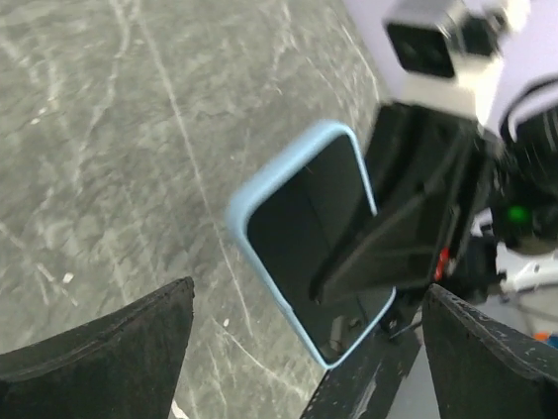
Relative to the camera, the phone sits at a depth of 8 in.
